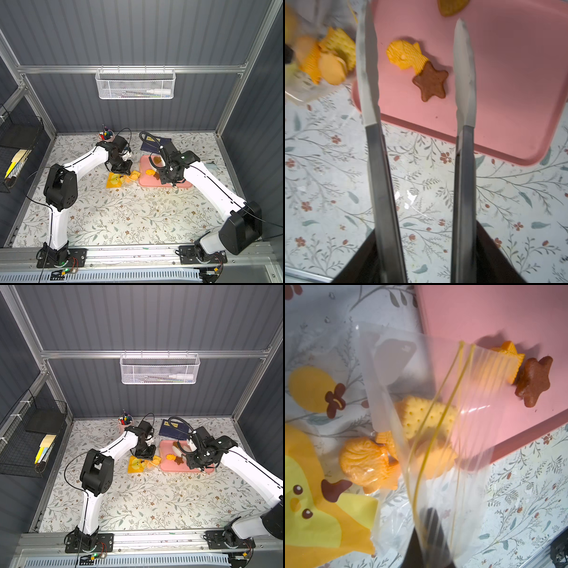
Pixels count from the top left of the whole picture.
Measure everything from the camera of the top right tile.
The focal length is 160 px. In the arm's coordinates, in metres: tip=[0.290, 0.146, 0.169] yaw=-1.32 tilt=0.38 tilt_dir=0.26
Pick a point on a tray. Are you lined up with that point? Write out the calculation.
Tray: pixel (518, 73)
Spot straight below the gripper: (432, 164)
Offset right in the picture: about 0.127 m
Offset up in the picture: about 0.132 m
Picture right, in the arm's axes = (cos(yaw), sin(yaw)) = (cos(-1.32), sin(-1.32)) = (0.248, -0.969)
Picture up, in the arm's axes = (-sin(yaw), cos(yaw)) = (0.969, 0.248)
Move = offset right * picture right + offset up * picture up = 0.127 * (0.248, -0.969) + 0.132 * (0.969, 0.248) = (0.159, -0.090) m
Goal = tip + move = (0.290, 0.146) + (0.159, -0.090) = (0.449, 0.056) m
Distance to move = sqrt(0.159^2 + (-0.090)^2) = 0.183 m
Lined up (within 0.02 m)? 0.183 >= 0.02, so no
